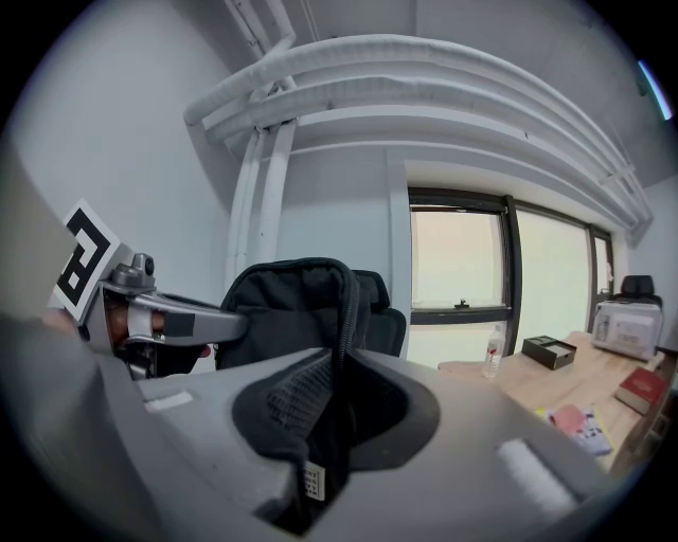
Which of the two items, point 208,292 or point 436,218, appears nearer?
point 208,292

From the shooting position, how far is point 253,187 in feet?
2.239

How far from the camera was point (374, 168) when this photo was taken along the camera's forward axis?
79.1 cm

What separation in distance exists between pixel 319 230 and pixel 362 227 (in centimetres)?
22.8

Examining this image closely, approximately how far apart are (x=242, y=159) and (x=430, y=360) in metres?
2.034

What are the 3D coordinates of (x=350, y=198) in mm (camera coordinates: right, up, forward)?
(47, 389, 808)

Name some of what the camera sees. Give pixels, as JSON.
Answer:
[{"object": "small white label", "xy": [314, 483]}]

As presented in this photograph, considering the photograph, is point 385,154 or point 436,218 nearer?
point 385,154

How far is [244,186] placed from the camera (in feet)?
2.191

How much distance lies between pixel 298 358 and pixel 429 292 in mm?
1132

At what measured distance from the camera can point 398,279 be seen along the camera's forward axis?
2.402 ft

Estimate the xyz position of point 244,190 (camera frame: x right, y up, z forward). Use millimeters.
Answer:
(-476, 401, 668)

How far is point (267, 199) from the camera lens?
25.10 inches

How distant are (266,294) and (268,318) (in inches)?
0.93

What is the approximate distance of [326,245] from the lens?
819 mm

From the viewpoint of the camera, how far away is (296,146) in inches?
34.58

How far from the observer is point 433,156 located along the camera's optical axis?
722 mm

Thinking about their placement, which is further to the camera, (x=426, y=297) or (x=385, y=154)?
(x=426, y=297)
